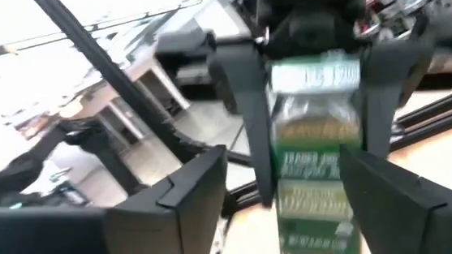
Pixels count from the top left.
- In gripper-forward terms, how far away is the jar near (312,145) from the tips in metres? Round it.
- ~0.01 m
- Lateral offset direction of the jar near (312,145) relative to the TCP: left or right?
- right
